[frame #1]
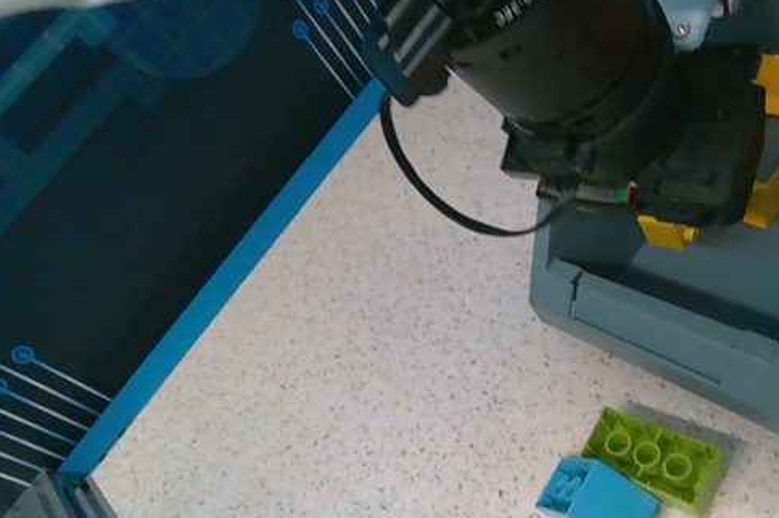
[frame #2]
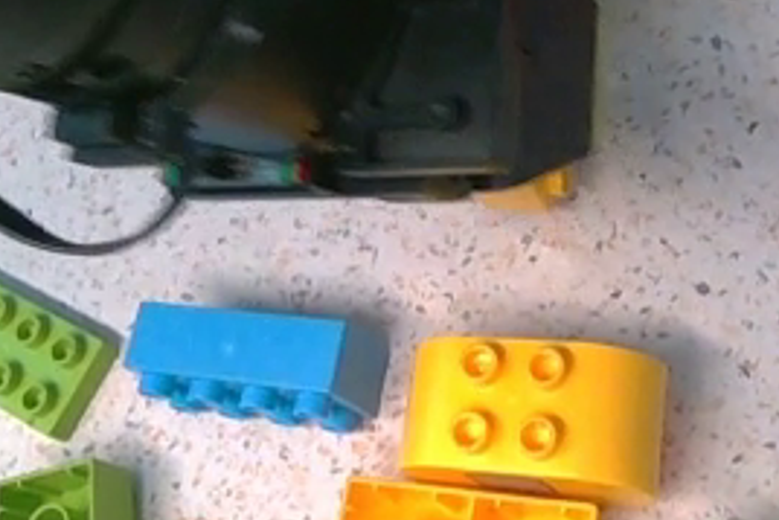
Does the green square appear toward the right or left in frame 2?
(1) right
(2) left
2

